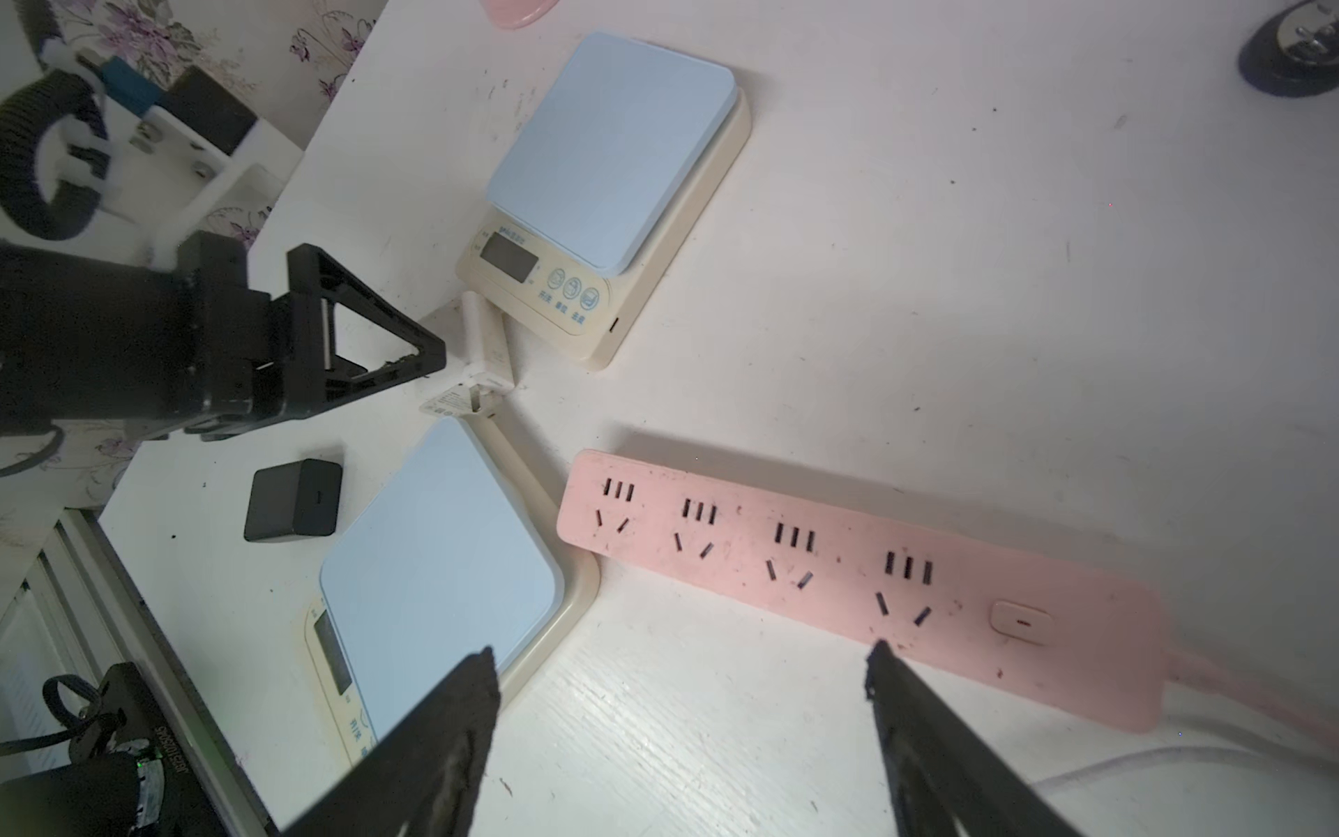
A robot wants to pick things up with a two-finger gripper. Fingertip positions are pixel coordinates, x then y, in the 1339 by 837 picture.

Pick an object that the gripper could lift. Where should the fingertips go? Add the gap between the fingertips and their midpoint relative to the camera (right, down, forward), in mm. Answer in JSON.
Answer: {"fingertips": [[784, 640], [813, 478]], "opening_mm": 66, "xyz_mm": [56, 58, 208]}

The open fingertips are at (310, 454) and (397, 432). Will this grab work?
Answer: No

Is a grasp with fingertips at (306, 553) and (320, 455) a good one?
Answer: Yes

